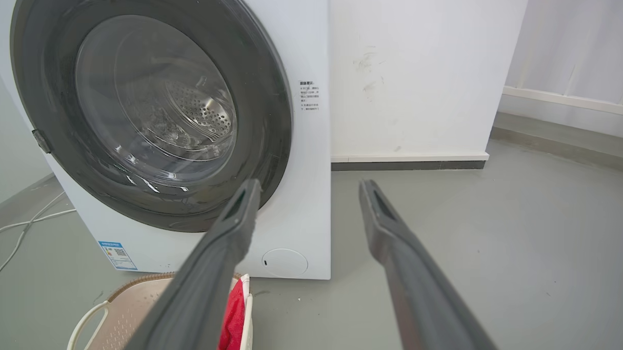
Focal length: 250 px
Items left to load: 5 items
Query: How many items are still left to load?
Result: 5 items
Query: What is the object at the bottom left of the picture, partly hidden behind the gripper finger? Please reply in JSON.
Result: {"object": "pale basket with something red inside"}
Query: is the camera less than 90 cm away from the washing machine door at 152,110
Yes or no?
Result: Yes.
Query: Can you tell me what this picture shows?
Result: A robot gripper's view of a room with a grey floor, a white front-loading appliance with a round dark-rimmed door, and a container holding something red.
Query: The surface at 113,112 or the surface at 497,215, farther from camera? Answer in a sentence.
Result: The surface at 497,215 is further away.
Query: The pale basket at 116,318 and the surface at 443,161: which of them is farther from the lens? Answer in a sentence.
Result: I'd go with the surface at 443,161.
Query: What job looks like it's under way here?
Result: Probably doing laundry
